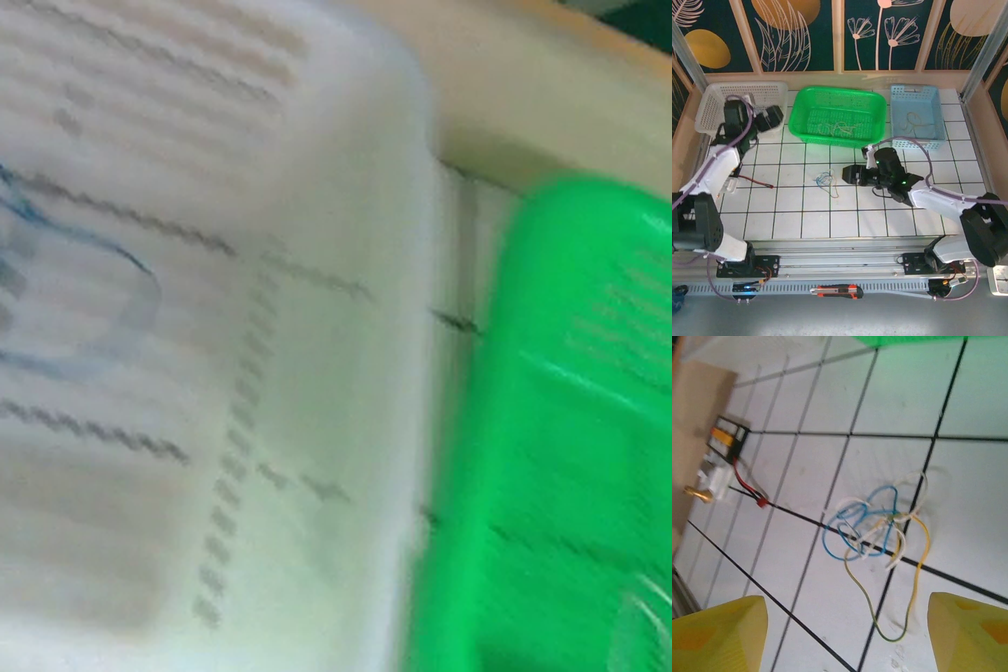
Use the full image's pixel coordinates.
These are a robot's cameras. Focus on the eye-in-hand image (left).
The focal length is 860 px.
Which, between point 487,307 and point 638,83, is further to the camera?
point 638,83

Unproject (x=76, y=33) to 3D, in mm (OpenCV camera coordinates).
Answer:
(-99, -116, 332)

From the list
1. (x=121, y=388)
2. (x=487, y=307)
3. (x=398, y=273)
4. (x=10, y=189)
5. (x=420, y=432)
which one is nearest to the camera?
(x=420, y=432)

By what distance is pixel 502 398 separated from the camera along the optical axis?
10.78 inches

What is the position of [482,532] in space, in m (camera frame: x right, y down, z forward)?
(0.043, 0.058, 0.248)

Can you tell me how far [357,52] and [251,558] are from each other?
0.634 feet

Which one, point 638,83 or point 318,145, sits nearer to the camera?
point 318,145

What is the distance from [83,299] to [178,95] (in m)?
0.092

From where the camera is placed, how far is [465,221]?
1.459ft

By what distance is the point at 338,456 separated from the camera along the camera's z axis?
25.2 cm

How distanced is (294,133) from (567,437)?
0.187 meters

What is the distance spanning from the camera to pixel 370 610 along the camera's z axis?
214 millimetres

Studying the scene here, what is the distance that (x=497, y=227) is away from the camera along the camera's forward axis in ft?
1.482

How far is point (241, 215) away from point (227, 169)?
2.0cm

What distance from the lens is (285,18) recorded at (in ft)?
1.050

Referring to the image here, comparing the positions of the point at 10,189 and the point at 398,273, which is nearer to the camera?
the point at 398,273

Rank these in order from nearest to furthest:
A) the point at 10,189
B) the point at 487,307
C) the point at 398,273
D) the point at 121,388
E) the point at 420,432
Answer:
the point at 420,432
the point at 398,273
the point at 487,307
the point at 121,388
the point at 10,189

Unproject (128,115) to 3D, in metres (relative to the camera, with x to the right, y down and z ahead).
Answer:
(-0.087, -0.093, 0.365)

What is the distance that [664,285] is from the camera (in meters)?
0.372

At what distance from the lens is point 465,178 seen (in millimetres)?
460

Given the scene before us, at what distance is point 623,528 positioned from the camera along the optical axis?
0.385 metres
